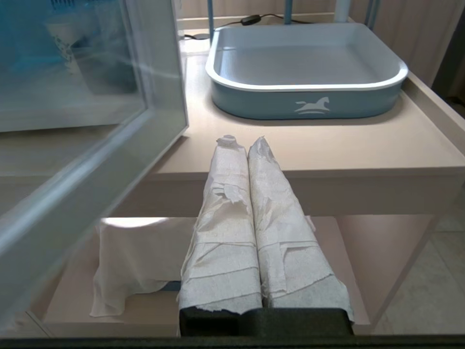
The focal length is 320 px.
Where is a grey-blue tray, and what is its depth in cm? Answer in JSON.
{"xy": [305, 68], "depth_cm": 68.5}
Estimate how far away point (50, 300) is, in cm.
83.3
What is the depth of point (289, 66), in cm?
69.3
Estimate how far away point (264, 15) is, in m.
0.940
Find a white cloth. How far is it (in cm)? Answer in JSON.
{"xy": [134, 258], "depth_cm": 75.0}
